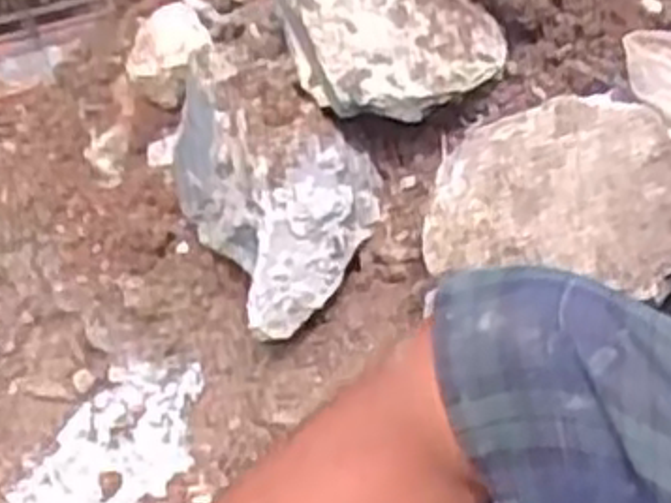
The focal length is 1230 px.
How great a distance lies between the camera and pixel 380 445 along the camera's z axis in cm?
64.0

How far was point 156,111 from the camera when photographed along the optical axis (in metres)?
1.115

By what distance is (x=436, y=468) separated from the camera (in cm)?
63.1

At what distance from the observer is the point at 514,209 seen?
826 mm

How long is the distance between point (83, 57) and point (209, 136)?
305mm

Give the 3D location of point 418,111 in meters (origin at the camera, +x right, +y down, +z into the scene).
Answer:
(0.062, -0.105, 0.913)

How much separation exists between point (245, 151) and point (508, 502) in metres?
0.404

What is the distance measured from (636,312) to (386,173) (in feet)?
1.252

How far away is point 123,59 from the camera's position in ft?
3.755

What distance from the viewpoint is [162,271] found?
1.038 metres

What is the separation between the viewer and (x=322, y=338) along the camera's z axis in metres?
0.956

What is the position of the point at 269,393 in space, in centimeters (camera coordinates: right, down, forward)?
(-5.1, 11.1, 97.4)

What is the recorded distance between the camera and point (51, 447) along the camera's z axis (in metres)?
1.078

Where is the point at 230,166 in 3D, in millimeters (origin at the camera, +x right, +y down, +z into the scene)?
(-80, -66, 944)

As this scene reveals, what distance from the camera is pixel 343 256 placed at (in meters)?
0.946

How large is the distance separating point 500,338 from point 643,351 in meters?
0.071

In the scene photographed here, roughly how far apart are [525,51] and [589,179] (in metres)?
0.161
